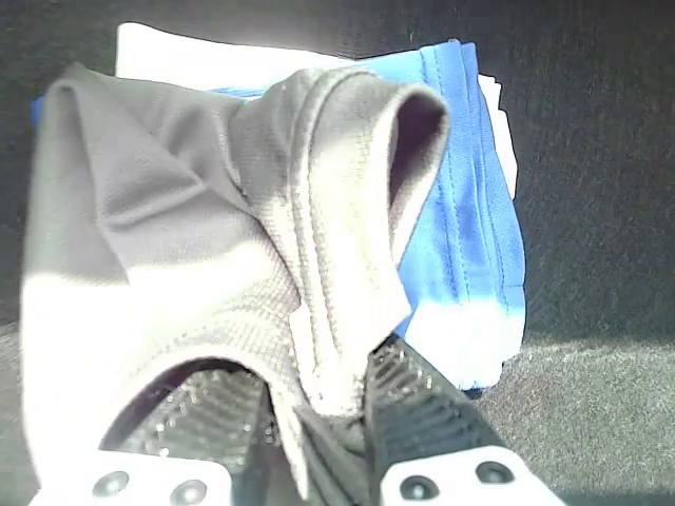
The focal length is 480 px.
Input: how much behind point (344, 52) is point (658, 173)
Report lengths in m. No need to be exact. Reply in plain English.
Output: Around 0.04 meters, I think.
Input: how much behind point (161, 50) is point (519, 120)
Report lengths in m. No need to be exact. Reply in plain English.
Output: Around 0.04 meters, I think.
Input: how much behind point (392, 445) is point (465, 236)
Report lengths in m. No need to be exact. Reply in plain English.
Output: Around 0.11 meters, I think.
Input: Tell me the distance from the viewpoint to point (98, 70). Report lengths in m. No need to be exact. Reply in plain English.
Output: I'd estimate 0.21 meters.
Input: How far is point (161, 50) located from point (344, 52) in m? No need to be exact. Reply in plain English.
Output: Approximately 0.08 meters.
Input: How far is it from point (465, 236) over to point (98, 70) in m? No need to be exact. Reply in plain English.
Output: Somewhere around 0.17 meters.
